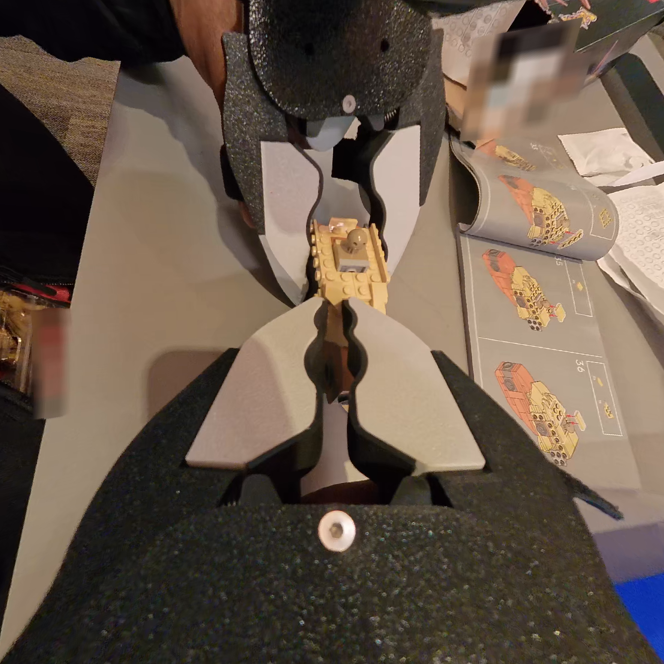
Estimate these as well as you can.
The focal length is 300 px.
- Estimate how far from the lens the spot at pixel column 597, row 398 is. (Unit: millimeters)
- Approximately 228 millimeters.
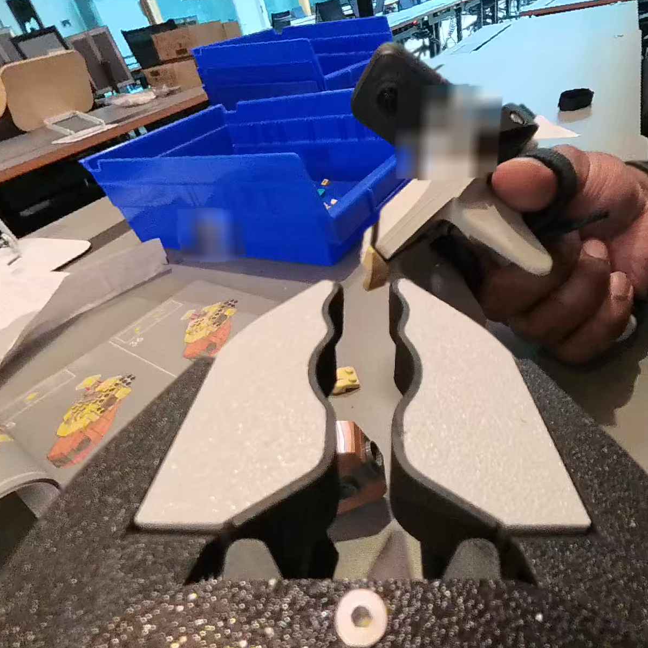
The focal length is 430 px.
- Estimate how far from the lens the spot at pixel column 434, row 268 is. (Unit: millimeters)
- Approximately 184 millimeters.
